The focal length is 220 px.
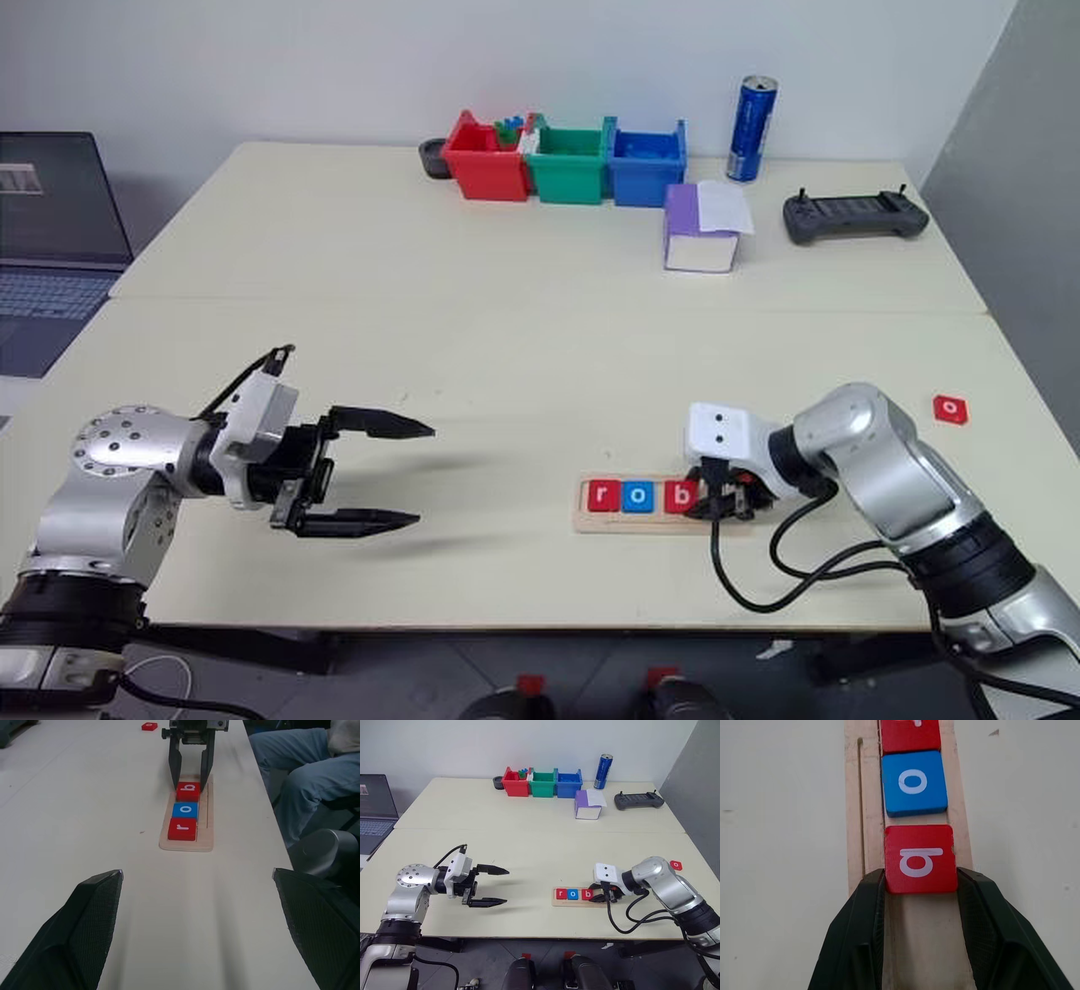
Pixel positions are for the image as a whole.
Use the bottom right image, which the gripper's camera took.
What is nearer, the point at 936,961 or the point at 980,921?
the point at 980,921

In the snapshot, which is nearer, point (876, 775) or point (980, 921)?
point (980, 921)

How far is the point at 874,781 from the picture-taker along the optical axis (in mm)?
117

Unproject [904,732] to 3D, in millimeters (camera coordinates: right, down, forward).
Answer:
(4, -63, 113)

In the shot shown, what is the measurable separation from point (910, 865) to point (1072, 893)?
9.1 centimetres

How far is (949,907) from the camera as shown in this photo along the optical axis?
0.103 meters

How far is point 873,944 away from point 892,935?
38mm

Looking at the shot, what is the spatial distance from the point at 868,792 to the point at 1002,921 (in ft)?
0.287

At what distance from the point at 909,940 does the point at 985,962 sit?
0.122 feet

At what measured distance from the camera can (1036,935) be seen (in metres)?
0.062

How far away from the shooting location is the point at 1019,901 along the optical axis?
0.365 ft

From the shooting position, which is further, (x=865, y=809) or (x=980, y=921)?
(x=865, y=809)

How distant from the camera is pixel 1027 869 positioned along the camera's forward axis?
0.376 ft

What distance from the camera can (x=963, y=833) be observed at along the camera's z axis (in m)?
0.114

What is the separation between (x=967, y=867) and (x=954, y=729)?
0.256 feet

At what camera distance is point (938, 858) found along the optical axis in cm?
9.4

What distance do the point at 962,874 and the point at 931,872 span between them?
0.041ft

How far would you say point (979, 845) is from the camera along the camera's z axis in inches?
4.50

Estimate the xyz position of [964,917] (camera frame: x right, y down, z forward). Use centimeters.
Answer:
(2.6, 2.4, 8.7)

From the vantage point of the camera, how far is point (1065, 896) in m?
0.115

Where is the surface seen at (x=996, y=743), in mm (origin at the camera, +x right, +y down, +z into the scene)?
(56, -62, 123)
